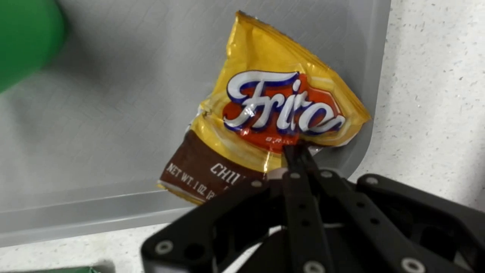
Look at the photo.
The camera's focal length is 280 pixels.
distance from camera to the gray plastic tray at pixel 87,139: 7.6 inches.
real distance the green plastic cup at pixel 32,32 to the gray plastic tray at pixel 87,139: 3.3 inches.
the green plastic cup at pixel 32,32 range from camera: 5.1 inches.
